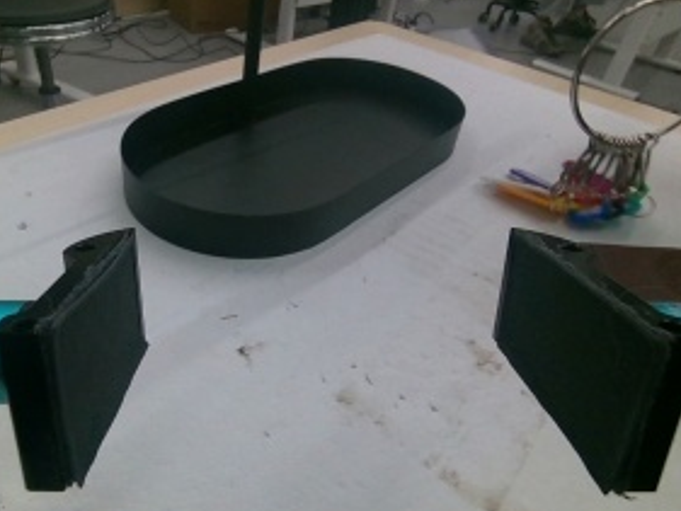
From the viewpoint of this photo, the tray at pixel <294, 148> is 16 in away.
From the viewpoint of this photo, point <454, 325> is 11 in away.
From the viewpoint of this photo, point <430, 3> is 133 in away.
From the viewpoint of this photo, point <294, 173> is 15 in away.
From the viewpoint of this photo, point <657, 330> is 3 in away.
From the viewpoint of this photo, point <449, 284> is 12 in away.
